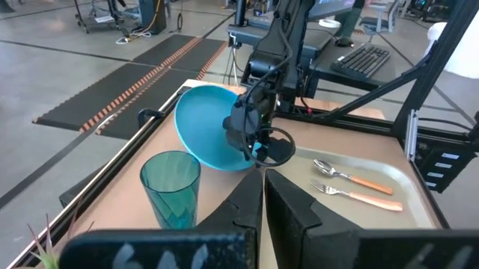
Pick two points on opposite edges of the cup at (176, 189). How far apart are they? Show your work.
Actual span: about 7.6 cm
Opposite edges: (145, 189), (197, 189)
Apparent span = 197 - 145 = 52 px
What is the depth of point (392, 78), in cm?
104.4
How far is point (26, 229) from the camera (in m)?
1.436
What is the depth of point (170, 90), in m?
2.973
